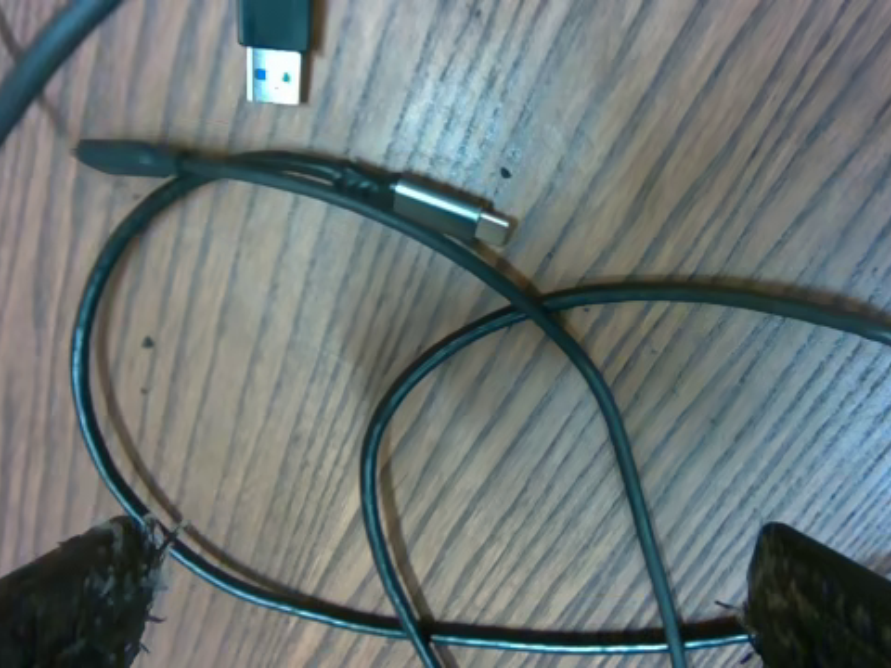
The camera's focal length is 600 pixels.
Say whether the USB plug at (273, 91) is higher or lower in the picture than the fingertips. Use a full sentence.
In the picture, the USB plug at (273, 91) appears higher than the fingertips.

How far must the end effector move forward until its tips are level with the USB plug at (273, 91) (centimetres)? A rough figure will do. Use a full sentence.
Depth-wise, along the approach, the USB plug at (273, 91) lies in front of the fingers by 8 centimeters.

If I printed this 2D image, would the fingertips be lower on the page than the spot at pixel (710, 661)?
No.

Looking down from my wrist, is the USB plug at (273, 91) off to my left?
Yes

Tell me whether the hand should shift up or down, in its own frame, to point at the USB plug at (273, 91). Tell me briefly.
Move up.

